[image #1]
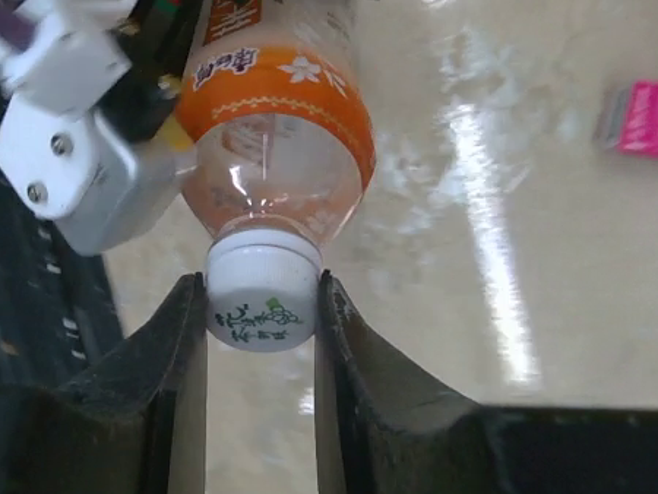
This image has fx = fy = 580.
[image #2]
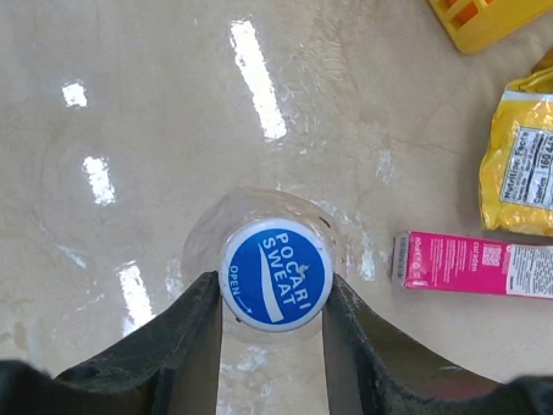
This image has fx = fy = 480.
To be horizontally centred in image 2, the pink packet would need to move left.
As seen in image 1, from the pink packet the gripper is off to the left.
